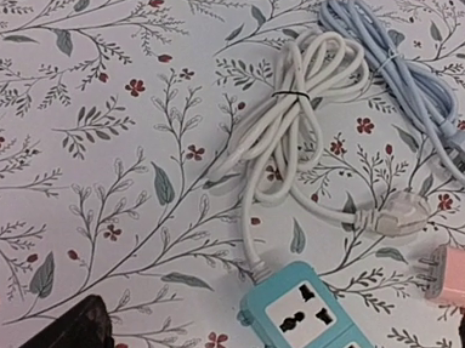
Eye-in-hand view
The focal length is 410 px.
For someone standing opposite the camera and facing it, is the blue-grey power strip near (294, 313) to their right or left of the plug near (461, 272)?
Options: left | right
right
If this photo were printed on thin paper, held up to a light and viewed from the back, on which side would the plug be: left or right?
Options: right | left
left
